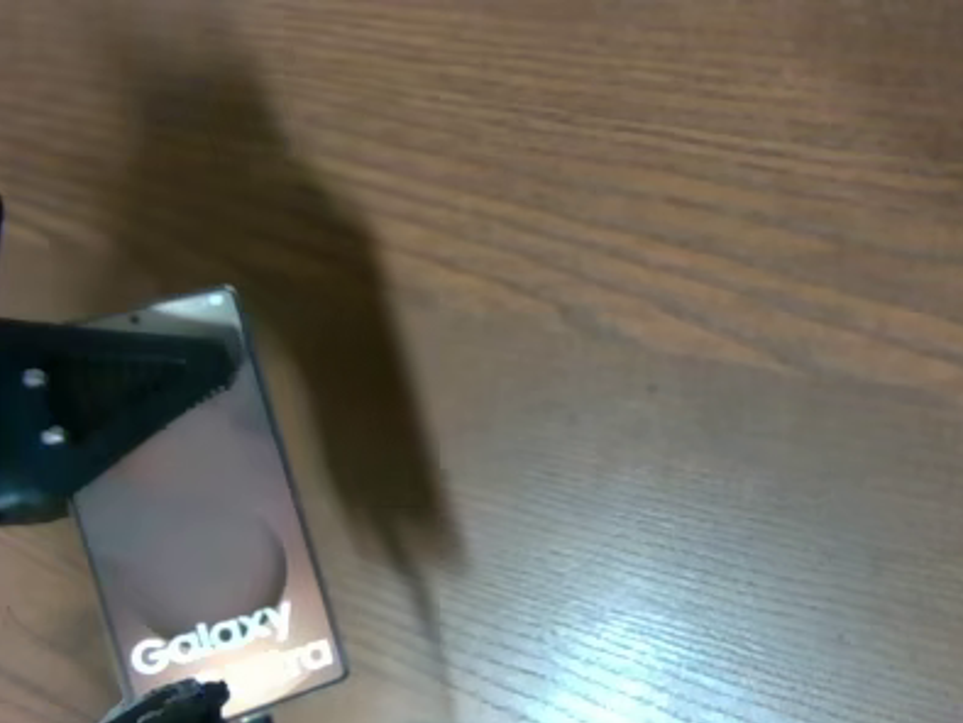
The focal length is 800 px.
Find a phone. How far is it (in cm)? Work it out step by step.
Position in the image: (186, 514)
Endpoints: (85, 541), (292, 483)
Size in pixels = √((292 − 85)² + (541 − 483)²) = 215 px
Actual size ≈ 7.7 cm
Distance from the camera = focal length × actual size ÷ size in pixels = 800 × 7.7 ÷ 215 = 28.7 cm
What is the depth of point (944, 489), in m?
0.306
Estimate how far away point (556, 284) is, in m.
0.349
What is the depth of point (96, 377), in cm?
28.2
